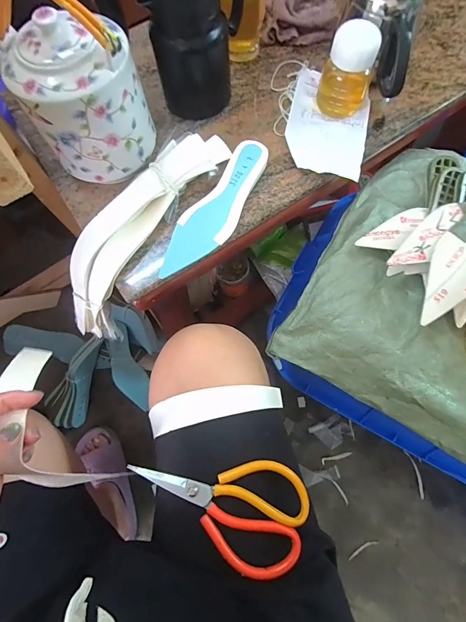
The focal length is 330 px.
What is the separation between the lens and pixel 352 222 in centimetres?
57.6

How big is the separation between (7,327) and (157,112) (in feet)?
2.06

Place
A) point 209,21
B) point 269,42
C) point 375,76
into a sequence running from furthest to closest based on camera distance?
point 269,42 > point 375,76 > point 209,21

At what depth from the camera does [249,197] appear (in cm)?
49.8

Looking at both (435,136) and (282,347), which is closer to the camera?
(282,347)

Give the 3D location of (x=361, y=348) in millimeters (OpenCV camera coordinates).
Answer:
(193, 57, 494)

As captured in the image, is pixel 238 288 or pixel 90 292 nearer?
pixel 90 292

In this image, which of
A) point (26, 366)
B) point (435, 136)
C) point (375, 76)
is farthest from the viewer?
point (435, 136)

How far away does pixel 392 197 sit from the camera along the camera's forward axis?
1.874 ft

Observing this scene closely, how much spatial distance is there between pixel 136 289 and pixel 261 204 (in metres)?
0.22

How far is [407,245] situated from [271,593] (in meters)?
0.46

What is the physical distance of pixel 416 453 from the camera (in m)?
0.57

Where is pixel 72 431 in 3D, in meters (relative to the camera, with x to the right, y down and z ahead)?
(-0.411, 0.308, 0.841)

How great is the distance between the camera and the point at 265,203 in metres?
0.49

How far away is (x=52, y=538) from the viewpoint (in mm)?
394

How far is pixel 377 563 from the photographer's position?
730mm

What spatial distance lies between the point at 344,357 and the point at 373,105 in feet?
1.39

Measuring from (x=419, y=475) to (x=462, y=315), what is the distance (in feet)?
1.69

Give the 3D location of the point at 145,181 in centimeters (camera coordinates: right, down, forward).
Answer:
(-12.5, -18.5, 46.7)

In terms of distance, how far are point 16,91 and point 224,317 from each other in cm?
58.6

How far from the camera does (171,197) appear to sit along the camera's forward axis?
478 millimetres

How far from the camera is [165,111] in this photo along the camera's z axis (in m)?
0.56

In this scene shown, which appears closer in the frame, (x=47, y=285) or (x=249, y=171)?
(x=249, y=171)
